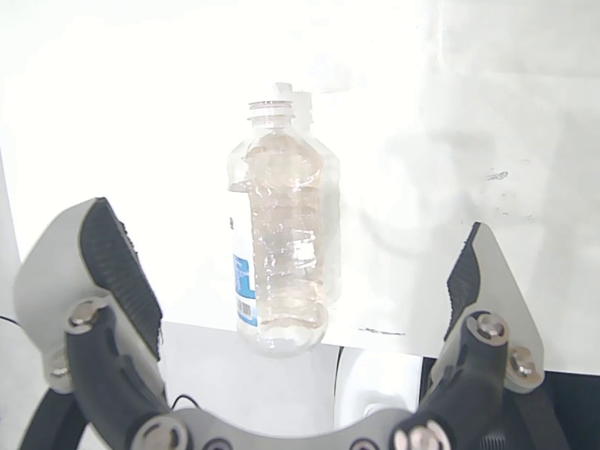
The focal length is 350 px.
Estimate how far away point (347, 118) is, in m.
0.250
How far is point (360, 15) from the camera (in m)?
0.233
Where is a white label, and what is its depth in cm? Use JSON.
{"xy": [241, 220], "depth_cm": 22.2}
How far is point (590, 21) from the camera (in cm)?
20.5
